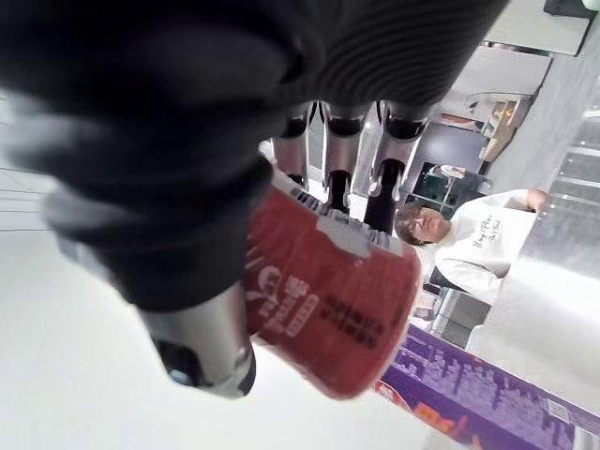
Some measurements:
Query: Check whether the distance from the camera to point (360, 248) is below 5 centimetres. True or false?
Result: False.
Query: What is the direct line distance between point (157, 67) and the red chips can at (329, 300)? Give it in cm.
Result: 7.1
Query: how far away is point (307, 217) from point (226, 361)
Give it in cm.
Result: 5.1
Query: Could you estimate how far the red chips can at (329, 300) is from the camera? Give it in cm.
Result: 8.7
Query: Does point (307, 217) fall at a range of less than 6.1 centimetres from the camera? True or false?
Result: False.
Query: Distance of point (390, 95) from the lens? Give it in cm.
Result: 8.4
